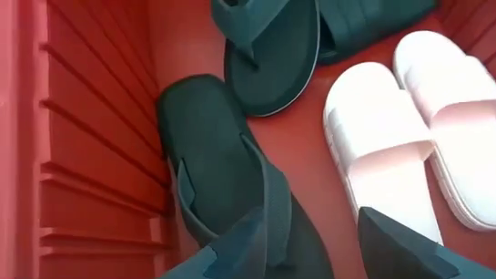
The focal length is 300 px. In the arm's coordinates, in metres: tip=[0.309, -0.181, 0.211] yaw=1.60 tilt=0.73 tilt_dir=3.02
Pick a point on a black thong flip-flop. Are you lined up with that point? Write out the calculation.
Black thong flip-flop: at (223, 173)
Going straight down, the gripper lands at: (273, 253)
Error right in the image ≈ -0.052 m
Error up in the image ≈ 0.077 m
Image right, in the arm's axes = (cos(yaw), sin(yaw)) = (cos(1.60), sin(1.60)) = (-0.029, 1.000)
Image up, in the arm's axes = (-sin(yaw), cos(yaw)) = (-1.000, -0.029)
Move = error right · image right + error up · image up = -0.052 · (-0.029, 1.000) + 0.077 · (-1.000, -0.029) = (-0.075, -0.054) m
New position = tip + move = (0.309, -0.181) + (-0.075, -0.054) = (0.234, -0.235) m
Length of the move = √((-0.075)² + (-0.054)²) = 0.092 m
Lined up (within 0.02 m)? 0.092 ≥ 0.02, so no
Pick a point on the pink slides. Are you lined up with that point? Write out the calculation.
Pink slides: at (428, 137)
Going straight down, the gripper lands at: (273, 253)
Error right in the image ≈ 0.149 m
Error up in the image ≈ 0.110 m
Image right, in the arm's axes = (cos(yaw), sin(yaw)) = (cos(1.60), sin(1.60)) = (-0.029, 1.000)
Image up, in the arm's axes = (-sin(yaw), cos(yaw)) = (-1.000, -0.029)
Move = error right · image right + error up · image up = 0.149 · (-0.029, 1.000) + 0.110 · (-1.000, -0.029) = (-0.114, 0.146) m
New position = tip + move = (0.309, -0.181) + (-0.114, 0.146) = (0.195, -0.035) m
Length of the move = √((-0.114)² + 0.146²) = 0.185 m
Lined up (within 0.02 m)? 0.185 ≥ 0.02, so no
